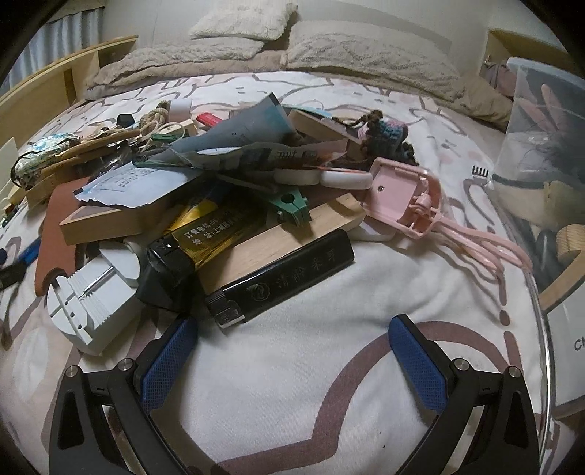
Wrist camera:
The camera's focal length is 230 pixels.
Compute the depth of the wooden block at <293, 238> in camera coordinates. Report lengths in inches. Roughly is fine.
I'd say 4 in.
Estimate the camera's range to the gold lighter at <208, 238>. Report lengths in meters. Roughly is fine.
The gold lighter at <208, 238> sits about 0.10 m away.
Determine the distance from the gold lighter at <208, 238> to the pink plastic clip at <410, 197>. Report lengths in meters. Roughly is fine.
Estimated: 0.11 m.
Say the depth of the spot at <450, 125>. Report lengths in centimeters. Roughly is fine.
About 34 cm.
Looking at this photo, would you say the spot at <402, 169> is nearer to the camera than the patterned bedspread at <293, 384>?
no
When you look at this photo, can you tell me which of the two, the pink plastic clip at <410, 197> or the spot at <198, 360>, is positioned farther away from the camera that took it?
Farther: the pink plastic clip at <410, 197>
